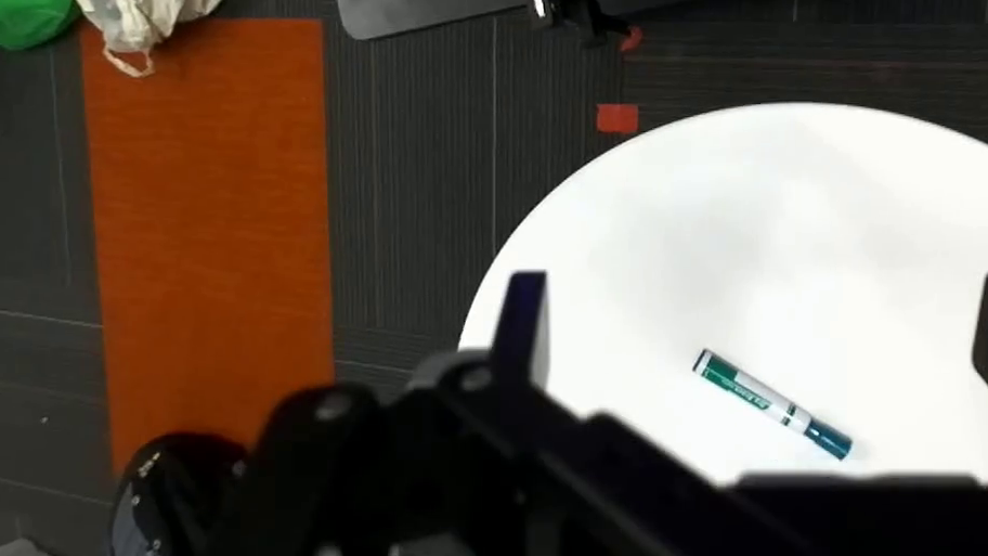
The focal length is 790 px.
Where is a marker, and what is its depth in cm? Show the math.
Location: (713, 369)
Opposite edges: (698, 359), (849, 452)
Size in the image = sqrt((849 - 698)^2 + (452 - 359)^2) = 177 px
Real size ≈ 13.6 cm
Depth = focal length * real size / size in the image = 790 * 13.6 / 177 = 60.7 cm
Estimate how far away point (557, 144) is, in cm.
133.7
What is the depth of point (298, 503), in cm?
8.9
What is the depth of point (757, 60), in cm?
123.8
